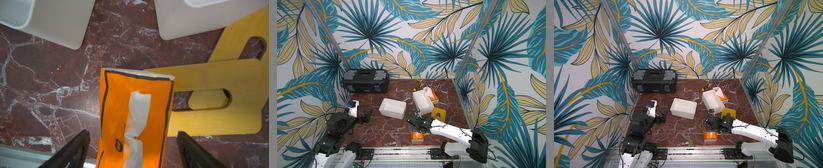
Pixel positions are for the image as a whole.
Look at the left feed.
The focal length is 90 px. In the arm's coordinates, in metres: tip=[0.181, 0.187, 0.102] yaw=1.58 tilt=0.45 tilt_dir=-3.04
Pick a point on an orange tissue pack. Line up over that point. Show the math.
Orange tissue pack: pixel (116, 109)
Going straight down, the gripper lands at: (132, 136)
Error right in the image ≈ -0.019 m
Error up in the image ≈ 0.023 m
Image right, in the arm's axes = (cos(yaw), sin(yaw)) = (cos(1.58), sin(1.58)) = (-0.009, 1.000)
Image up, in the arm's axes = (-sin(yaw), cos(yaw)) = (-1.000, -0.009)
Move = error right × image right + error up × image up = -0.019 × (-0.009, 1.000) + 0.023 × (-1.000, -0.009) = (-0.023, -0.019) m
Goal = tip + move = (0.181, 0.187) + (-0.023, -0.019) = (0.158, 0.168) m
Distance to move = √((-0.023)² + (-0.019)²) = 0.030 m
Lined up to begin with (within 0.02 m)? 0.030 ≥ 0.02, so no
